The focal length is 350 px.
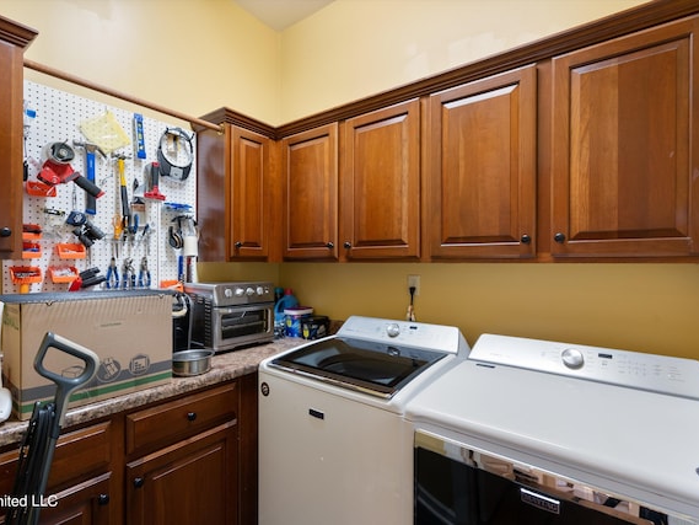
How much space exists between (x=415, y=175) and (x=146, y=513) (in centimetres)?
177

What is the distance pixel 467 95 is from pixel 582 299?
1.03m

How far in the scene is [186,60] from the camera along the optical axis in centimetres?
212

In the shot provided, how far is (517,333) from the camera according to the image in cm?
174

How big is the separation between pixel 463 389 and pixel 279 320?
138cm

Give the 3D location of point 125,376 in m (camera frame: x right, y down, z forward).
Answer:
(-0.82, 0.42, 1.28)

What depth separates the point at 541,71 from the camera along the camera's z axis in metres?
1.38

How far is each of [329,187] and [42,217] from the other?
133 centimetres

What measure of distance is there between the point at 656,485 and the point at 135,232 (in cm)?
215

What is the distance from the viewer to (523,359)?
4.84 ft

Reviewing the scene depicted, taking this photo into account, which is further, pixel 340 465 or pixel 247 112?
pixel 247 112

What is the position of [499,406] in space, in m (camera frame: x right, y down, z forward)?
(0.46, 0.45, 1.11)

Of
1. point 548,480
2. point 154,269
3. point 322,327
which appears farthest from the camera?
point 322,327

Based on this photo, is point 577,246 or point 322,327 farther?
point 322,327

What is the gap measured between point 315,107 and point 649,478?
8.27ft

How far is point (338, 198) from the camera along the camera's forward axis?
1949 mm

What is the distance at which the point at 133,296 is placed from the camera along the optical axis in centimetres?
131

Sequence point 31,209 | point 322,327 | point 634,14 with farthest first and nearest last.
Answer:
point 322,327 → point 31,209 → point 634,14

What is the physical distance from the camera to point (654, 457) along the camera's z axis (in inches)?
33.1

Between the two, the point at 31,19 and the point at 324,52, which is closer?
the point at 31,19

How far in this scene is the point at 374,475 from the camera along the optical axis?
124 cm

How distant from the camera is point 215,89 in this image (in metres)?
2.29

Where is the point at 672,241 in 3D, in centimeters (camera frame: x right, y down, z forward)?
(103, -7, 115)
